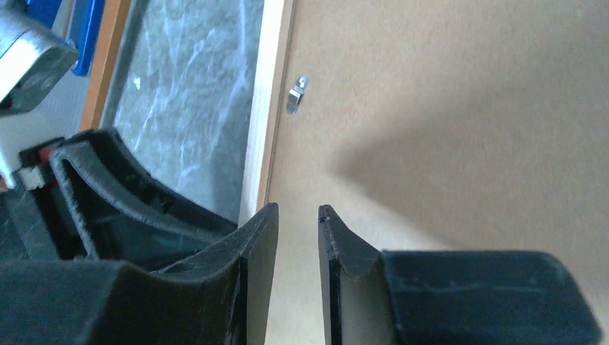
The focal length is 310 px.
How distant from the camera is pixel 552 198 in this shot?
11.8 cm

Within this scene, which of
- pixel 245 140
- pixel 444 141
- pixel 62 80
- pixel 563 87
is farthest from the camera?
pixel 62 80

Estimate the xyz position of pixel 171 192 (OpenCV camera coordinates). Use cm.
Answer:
(-9.5, 1.5, 21.3)

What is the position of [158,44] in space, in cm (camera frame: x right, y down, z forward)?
(-13.2, -11.0, 26.9)

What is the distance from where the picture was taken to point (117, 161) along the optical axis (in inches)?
7.70

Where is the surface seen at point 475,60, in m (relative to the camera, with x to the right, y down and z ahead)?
(0.067, -0.045, 0.126)

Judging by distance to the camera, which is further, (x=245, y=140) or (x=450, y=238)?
(x=245, y=140)

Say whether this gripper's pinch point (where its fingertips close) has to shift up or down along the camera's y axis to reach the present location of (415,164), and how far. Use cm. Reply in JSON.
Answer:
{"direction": "up", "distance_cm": 2.2}

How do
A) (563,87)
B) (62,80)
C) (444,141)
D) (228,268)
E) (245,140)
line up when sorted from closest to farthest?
(228,268), (563,87), (444,141), (245,140), (62,80)

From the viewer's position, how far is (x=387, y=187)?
0.516 feet

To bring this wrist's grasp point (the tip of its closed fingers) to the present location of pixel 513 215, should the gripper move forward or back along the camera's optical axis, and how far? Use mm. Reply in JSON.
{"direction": "back", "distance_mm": 23}

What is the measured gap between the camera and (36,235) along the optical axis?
0.498 ft

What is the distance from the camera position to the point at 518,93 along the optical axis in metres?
0.119

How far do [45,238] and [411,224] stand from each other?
0.590ft

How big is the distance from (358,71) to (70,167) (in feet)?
0.490

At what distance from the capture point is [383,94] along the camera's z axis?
0.494 feet

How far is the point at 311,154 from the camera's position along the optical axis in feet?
0.596

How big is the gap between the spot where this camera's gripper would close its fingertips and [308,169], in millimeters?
41

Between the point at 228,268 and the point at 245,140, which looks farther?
the point at 245,140

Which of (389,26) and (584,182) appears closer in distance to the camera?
(584,182)

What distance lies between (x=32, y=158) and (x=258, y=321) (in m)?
0.149

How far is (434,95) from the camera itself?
0.137 meters

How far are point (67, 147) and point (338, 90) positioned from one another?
140 millimetres

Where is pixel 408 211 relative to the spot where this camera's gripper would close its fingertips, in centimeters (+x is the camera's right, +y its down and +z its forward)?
(5.4, 0.1, 0.4)

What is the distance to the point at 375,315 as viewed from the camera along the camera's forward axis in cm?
4.1

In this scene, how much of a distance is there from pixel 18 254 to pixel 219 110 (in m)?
0.142

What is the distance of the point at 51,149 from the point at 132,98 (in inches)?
6.37
